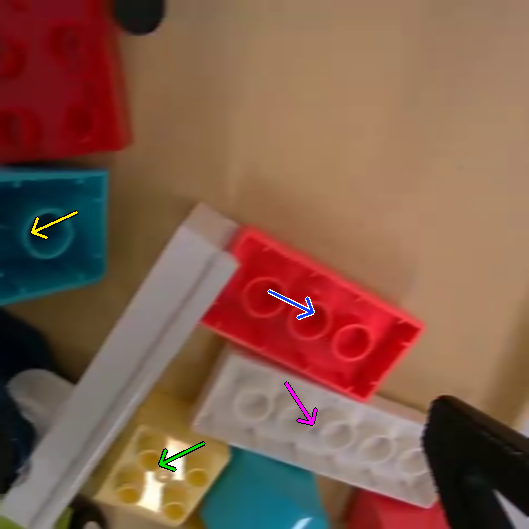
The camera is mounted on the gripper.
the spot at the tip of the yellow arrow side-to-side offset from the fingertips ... Left 4.9cm
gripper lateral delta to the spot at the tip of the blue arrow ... Right 2.9cm
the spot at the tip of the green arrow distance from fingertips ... 5.3cm
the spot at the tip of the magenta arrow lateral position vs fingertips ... Right 3.1cm
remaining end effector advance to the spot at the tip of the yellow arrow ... 3.5cm
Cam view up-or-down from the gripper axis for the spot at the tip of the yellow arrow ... Up
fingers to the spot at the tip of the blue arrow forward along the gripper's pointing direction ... 4.2cm
